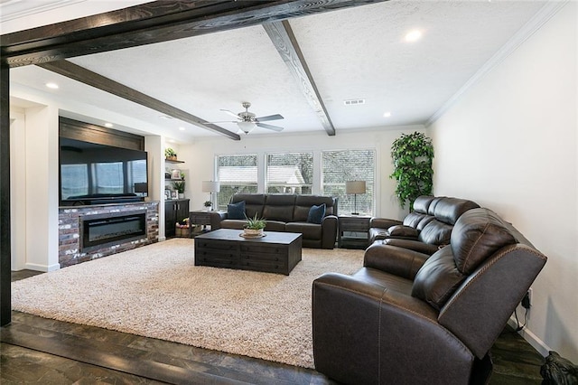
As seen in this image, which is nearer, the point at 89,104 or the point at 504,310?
the point at 504,310

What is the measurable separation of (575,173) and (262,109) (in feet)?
12.8

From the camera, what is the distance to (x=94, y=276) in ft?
11.1

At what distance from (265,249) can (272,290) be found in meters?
0.73

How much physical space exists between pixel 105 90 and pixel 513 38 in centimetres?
453

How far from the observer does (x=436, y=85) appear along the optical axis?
339cm

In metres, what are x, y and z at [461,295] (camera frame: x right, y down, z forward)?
(0.82, 0.49, 1.21)

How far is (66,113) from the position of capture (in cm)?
410

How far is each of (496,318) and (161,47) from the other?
3266 mm

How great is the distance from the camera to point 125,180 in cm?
508

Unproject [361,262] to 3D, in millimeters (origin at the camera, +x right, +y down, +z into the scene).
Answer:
(1169, 1125, 4109)

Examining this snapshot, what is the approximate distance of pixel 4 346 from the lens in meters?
1.90

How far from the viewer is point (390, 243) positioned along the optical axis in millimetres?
2670

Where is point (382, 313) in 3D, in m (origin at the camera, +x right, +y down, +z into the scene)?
(0.49, 0.64, 1.35)

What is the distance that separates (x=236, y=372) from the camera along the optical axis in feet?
5.40

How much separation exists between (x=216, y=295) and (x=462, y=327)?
231cm

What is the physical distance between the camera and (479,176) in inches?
117

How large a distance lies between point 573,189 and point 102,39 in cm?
338

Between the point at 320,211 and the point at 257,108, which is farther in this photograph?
the point at 320,211

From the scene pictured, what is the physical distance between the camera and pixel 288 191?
647 cm

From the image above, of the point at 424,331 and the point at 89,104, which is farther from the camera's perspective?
the point at 89,104

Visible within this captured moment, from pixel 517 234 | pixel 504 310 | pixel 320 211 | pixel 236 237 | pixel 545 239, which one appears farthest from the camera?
pixel 320 211

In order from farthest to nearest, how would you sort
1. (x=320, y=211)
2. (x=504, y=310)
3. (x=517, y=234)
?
(x=320, y=211) → (x=517, y=234) → (x=504, y=310)
